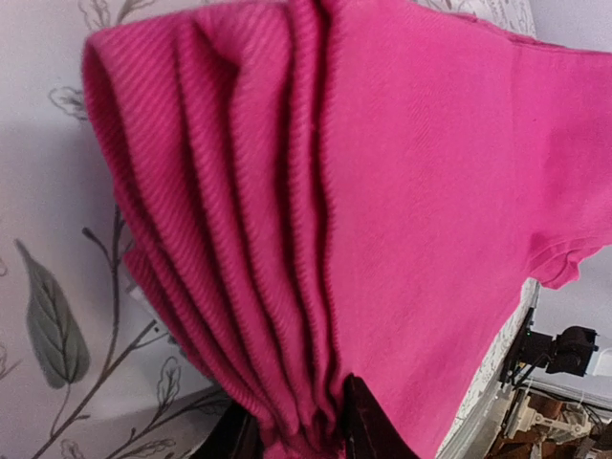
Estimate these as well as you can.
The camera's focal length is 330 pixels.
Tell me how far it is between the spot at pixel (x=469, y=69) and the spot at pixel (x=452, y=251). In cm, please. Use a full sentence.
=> A string stretched from the spot at pixel (x=469, y=69) to the spot at pixel (x=452, y=251) would measure 9.5 cm.
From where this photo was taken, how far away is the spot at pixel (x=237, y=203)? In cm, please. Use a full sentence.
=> From the viewpoint of this photo, the spot at pixel (x=237, y=203) is 6.7 cm away.
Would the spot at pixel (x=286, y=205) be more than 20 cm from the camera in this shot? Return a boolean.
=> false
